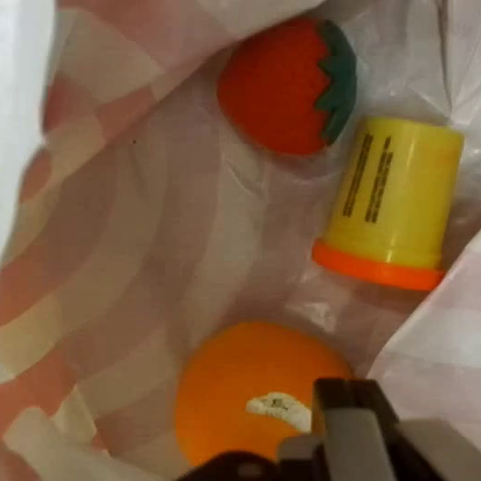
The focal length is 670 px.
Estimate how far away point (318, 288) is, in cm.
28.9
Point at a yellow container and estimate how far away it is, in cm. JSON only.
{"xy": [380, 245], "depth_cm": 24.4}
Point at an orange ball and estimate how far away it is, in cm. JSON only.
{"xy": [254, 369], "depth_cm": 26.6}
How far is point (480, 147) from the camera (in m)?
0.260
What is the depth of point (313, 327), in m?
0.296
